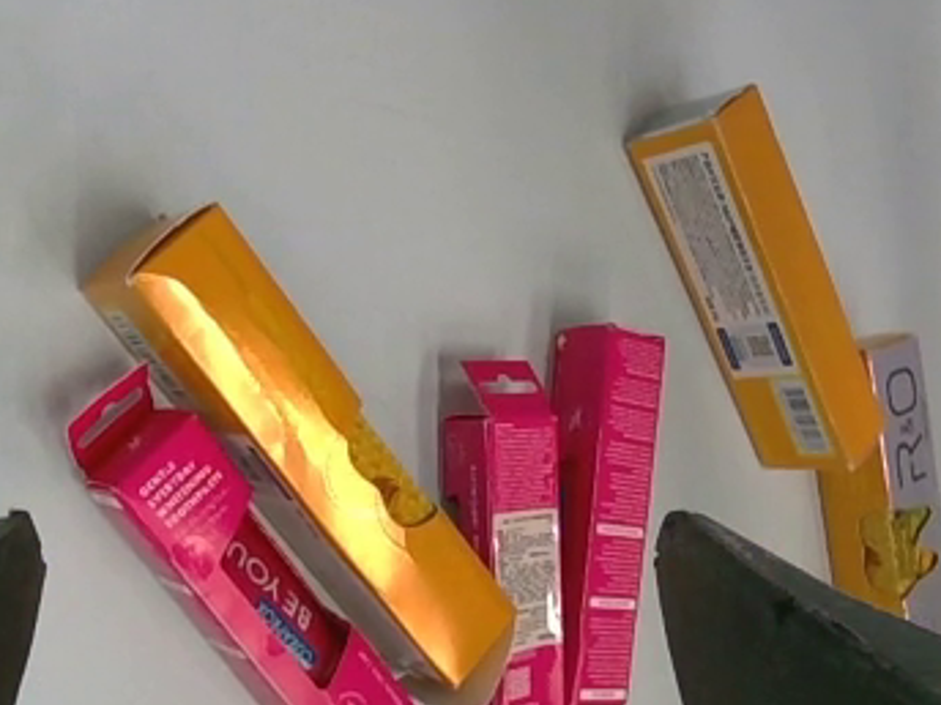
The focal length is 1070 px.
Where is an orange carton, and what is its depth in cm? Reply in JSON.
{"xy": [187, 293], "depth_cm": 32.2}
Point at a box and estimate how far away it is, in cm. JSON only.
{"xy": [709, 159], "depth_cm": 46.8}
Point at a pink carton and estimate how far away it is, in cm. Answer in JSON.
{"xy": [157, 465], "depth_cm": 33.2}
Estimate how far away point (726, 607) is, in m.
0.122
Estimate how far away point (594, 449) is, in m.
0.438
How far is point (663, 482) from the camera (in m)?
0.510
